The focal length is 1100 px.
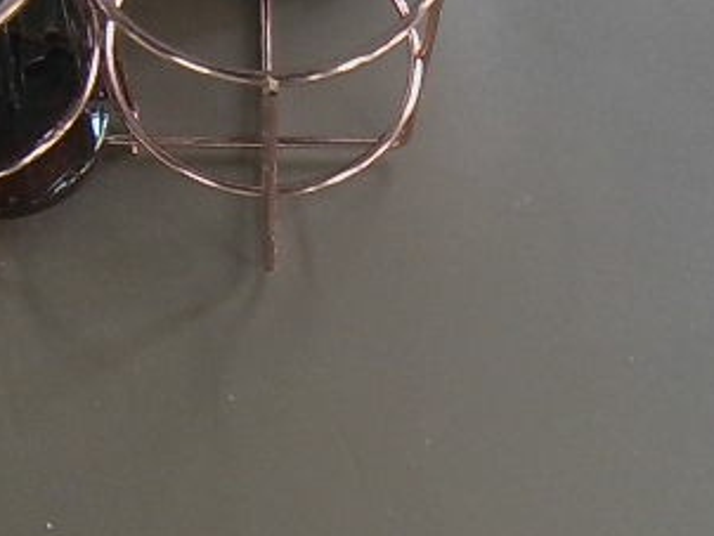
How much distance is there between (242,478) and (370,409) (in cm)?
4.5

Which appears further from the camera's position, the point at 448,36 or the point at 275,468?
the point at 448,36

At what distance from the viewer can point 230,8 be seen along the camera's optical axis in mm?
389

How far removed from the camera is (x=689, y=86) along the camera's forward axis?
39.7 centimetres

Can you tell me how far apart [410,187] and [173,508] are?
130mm

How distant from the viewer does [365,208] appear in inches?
14.50

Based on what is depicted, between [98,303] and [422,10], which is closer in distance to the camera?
[422,10]

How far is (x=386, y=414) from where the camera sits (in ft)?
1.130

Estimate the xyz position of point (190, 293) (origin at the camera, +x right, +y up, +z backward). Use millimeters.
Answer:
(-52, -9, -352)

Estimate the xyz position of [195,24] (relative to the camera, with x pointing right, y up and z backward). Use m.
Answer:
(-0.054, 0.081, -0.386)

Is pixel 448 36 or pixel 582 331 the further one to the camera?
pixel 448 36

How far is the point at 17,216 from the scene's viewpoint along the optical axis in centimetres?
34.9

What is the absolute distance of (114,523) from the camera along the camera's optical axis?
12.80 inches

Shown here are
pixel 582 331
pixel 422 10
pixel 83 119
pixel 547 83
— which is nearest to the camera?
pixel 422 10

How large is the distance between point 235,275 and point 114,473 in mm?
73

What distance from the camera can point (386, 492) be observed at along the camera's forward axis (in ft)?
1.100

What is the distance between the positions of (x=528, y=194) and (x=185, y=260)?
0.116m

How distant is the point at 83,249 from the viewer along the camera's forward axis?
1.163ft

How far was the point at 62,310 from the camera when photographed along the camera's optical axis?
0.347m

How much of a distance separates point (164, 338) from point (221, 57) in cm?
10.0

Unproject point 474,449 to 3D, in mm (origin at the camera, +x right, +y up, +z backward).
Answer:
(37, -57, -342)

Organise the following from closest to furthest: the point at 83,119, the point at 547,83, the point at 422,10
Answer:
1. the point at 422,10
2. the point at 83,119
3. the point at 547,83

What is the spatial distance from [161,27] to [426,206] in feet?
0.351
